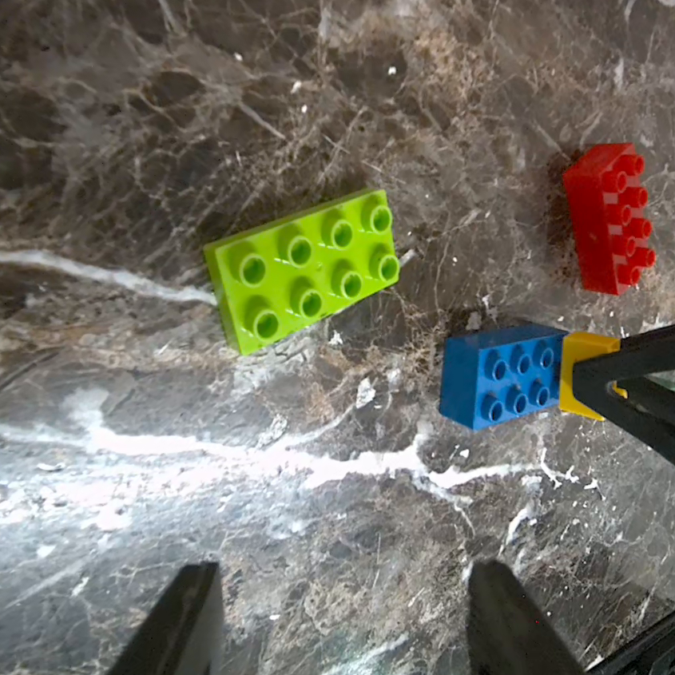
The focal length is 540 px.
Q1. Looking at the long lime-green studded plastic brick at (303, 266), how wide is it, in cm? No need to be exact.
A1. 3 centimetres.

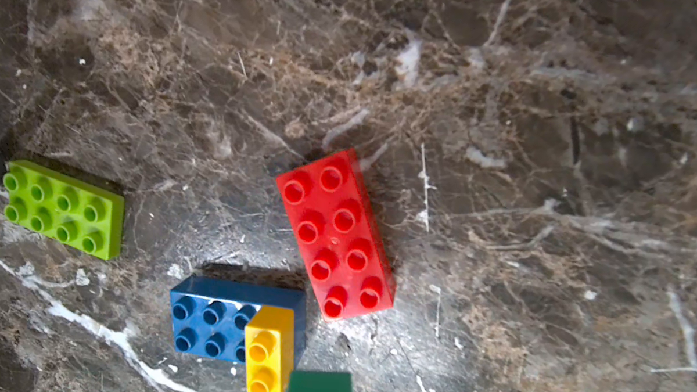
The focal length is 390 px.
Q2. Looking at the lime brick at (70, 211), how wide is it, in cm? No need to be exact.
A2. 3 centimetres.

